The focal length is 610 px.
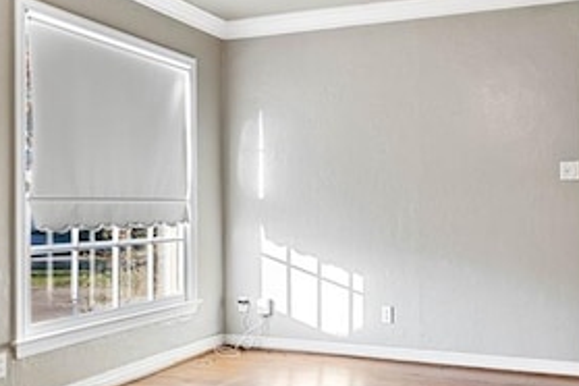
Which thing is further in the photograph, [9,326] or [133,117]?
[133,117]

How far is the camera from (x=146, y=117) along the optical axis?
4.25 m

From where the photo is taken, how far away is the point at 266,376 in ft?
13.1

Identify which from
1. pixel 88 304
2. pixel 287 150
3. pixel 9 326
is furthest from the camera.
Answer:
pixel 287 150

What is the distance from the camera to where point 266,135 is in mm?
4831

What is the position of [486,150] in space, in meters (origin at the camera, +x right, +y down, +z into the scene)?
(1.34, -0.29, 4.03)

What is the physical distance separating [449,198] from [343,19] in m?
1.52

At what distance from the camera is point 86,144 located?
149 inches

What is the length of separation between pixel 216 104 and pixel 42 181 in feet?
5.72

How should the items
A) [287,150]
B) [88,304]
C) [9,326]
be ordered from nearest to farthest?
[9,326] → [88,304] → [287,150]

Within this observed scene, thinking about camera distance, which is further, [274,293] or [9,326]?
[274,293]

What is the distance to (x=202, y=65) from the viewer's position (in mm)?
4802

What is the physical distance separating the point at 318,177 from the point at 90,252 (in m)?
1.64

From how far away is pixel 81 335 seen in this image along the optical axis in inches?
145

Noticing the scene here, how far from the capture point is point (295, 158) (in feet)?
15.4

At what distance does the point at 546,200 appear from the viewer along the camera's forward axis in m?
3.83

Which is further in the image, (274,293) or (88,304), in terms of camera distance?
(274,293)

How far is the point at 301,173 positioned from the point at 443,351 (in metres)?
1.67

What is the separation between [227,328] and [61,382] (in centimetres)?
155

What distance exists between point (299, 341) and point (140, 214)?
4.95 ft

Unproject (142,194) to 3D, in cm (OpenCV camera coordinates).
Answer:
(-94, 1, 418)

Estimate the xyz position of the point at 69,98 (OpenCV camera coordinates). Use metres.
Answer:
(-1.22, -0.53, 3.71)

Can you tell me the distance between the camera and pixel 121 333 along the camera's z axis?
4016 mm
